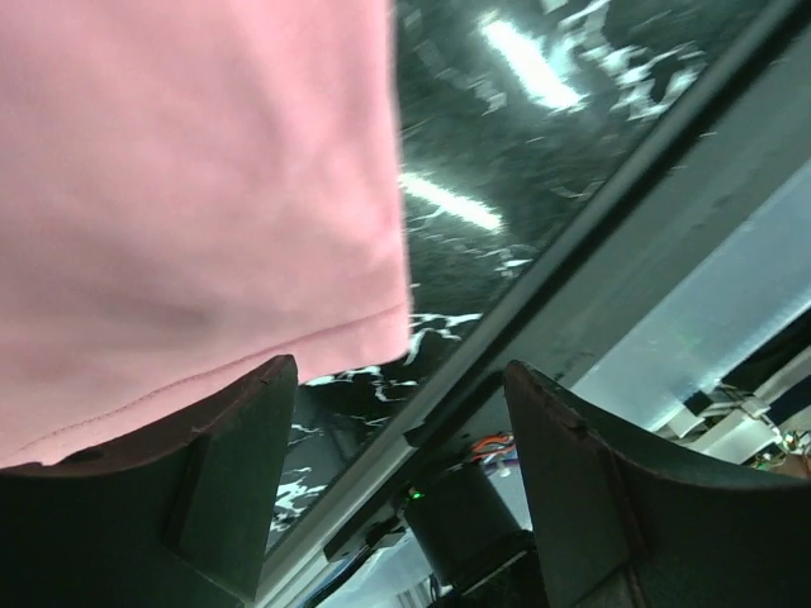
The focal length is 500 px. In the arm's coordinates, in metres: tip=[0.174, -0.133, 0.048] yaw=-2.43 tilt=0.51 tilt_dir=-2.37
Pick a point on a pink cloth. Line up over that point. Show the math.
Pink cloth: at (200, 222)
Spot straight below the gripper: (351, 295)
Gap right in the picture: about -0.037 m
Gap up in the picture: about 0.045 m
Picture right, in the arm's axes = (cos(yaw), sin(yaw)) = (cos(-2.43), sin(-2.43)) = (-0.757, -0.653)
Picture up, in the arm's axes = (-sin(yaw), cos(yaw)) = (0.653, -0.757)
Move = gap right * picture right + gap up * picture up = -0.037 * (-0.757, -0.653) + 0.045 * (0.653, -0.757) = (0.057, -0.010) m
New position = tip + move = (0.174, -0.133) + (0.057, -0.010) = (0.231, -0.143) m
Distance to move = sqrt(0.057^2 + (-0.010)^2) = 0.058 m
Lined up to begin with (within 0.02 m)? 0.058 >= 0.02, so no
